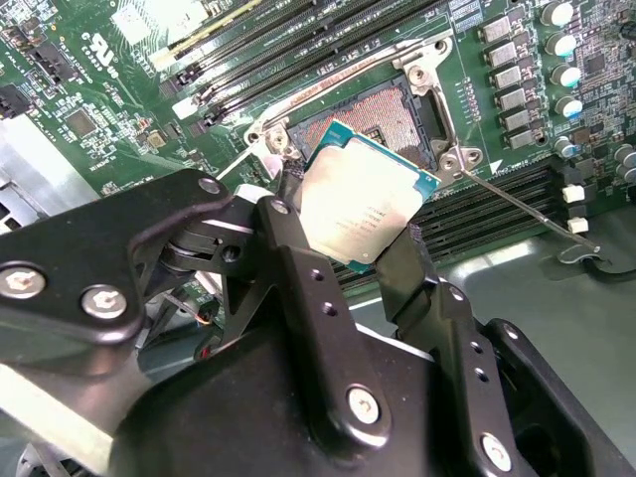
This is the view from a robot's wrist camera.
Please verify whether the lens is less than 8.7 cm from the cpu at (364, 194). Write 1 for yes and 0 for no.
0

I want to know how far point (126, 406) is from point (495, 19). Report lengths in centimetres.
18.0 cm

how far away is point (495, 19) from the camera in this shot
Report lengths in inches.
6.2 in

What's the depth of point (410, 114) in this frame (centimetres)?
18.2 cm

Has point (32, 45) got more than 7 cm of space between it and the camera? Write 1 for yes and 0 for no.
1

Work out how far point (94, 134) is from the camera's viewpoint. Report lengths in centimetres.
19.6 cm

